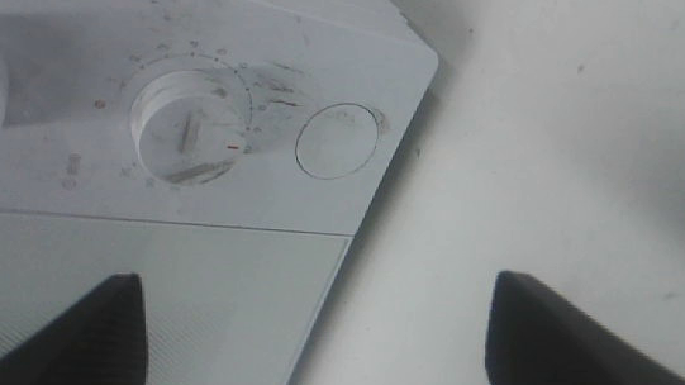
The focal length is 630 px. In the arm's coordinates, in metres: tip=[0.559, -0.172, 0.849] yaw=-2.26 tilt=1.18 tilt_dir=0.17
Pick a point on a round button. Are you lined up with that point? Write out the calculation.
Round button: at (338, 141)
Where the gripper would land if lowered vertically: (662, 327)
Offset right in the picture ≈ -0.093 m
Offset up in the picture ≈ 0.071 m
Picture right, in the arm's axes = (cos(yaw), sin(yaw)) = (cos(-2.26), sin(-2.26)) = (-0.636, -0.772)
Picture up, in the arm's axes = (-sin(yaw), cos(yaw)) = (0.772, -0.636)
Move = offset right × picture right + offset up × picture up = -0.093 × (-0.636, -0.772) + 0.071 × (0.772, -0.636) = (0.114, 0.027) m
New position = tip + move = (0.559, -0.172) + (0.114, 0.027) = (0.673, -0.145) m
Length of the move = √(0.114² + 0.027²) = 0.117 m
Lined up (within 0.02 m)? 0.117 ≥ 0.02, so no
